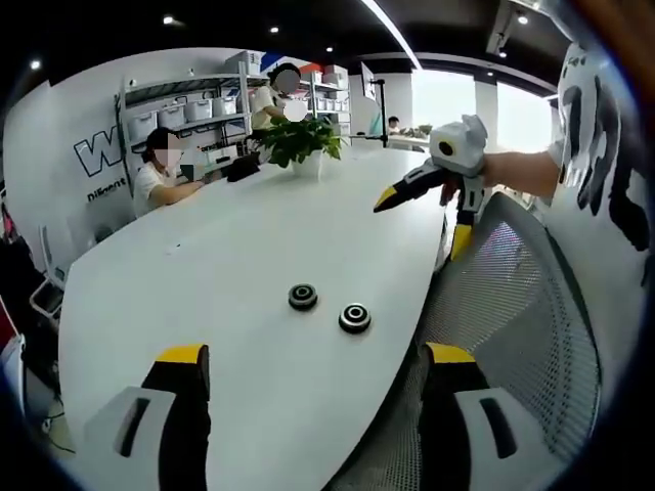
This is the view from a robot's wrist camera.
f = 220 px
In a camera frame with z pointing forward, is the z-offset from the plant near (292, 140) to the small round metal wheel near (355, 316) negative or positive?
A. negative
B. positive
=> A. negative
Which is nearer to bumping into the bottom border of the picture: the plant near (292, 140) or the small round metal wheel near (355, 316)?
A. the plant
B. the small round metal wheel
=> B. the small round metal wheel
